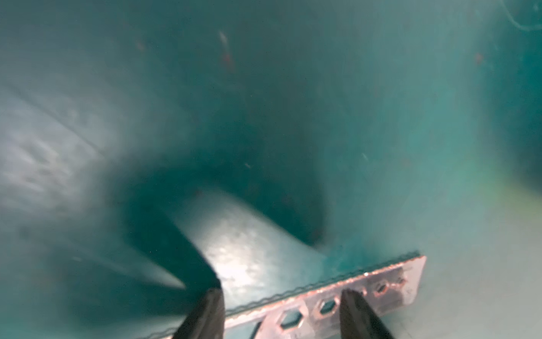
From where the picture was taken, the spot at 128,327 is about 8.8 centimetres away.
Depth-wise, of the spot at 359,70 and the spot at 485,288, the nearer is the spot at 359,70.
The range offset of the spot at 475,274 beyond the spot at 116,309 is 6.4 centimetres.
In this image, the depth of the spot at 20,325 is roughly 7.6 centimetres.
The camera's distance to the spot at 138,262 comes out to 8.0 centimetres.
